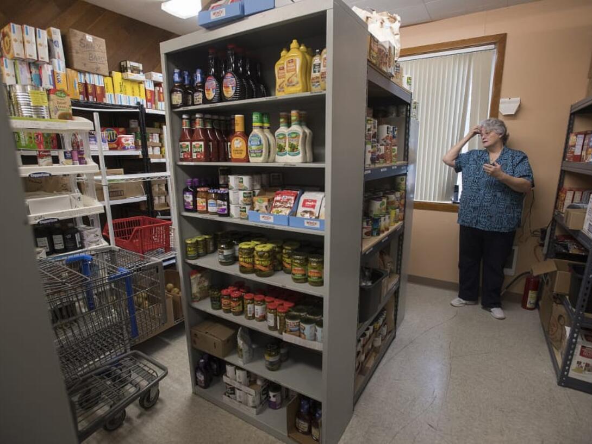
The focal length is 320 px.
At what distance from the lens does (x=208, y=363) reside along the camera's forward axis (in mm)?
2154

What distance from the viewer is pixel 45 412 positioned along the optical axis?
1.62 feet

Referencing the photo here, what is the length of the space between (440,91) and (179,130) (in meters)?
2.90

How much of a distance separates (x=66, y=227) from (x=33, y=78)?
4.73 ft

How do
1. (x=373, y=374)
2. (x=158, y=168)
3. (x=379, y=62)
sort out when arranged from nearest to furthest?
(x=379, y=62) < (x=373, y=374) < (x=158, y=168)

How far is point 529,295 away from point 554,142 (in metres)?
1.51

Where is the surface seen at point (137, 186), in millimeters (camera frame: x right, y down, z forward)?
(-1613, -360, 3233)

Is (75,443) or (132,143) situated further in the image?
(132,143)

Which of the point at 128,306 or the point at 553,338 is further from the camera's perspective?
the point at 553,338

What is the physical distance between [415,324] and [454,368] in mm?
633

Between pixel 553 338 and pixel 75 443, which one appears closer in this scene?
pixel 75 443

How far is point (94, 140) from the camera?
3.01m

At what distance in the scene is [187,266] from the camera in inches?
80.4

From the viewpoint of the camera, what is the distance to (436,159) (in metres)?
3.61

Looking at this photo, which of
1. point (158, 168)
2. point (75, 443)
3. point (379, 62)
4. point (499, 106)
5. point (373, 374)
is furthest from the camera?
point (158, 168)

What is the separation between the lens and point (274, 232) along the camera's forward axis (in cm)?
207

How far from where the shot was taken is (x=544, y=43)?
2.89m

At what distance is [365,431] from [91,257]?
192 centimetres

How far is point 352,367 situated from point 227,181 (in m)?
1.33

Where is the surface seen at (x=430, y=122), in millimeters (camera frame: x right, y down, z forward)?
(1517, -1131, 3570)

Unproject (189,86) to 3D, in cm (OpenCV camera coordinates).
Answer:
(-60, -77, 181)

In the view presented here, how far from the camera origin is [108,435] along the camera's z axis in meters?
1.81

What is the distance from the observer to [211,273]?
7.15 feet
